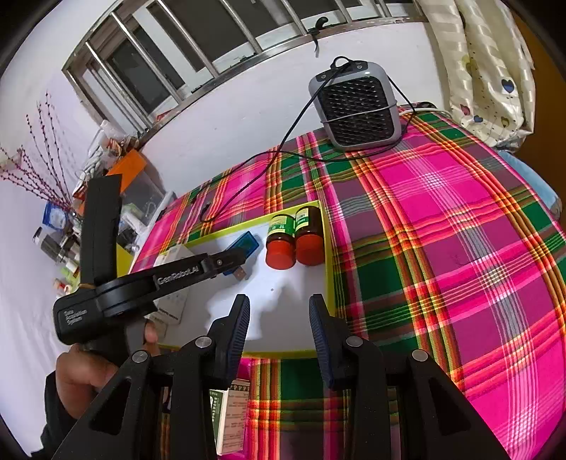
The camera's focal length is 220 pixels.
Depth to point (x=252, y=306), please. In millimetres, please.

218 mm

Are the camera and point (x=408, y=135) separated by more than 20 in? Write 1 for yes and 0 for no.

0

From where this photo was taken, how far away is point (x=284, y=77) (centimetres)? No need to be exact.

48 cm

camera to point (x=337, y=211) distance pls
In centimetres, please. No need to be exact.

25 cm

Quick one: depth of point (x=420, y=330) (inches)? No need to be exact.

5 in

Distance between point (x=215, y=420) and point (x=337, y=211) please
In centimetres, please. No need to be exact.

25 cm

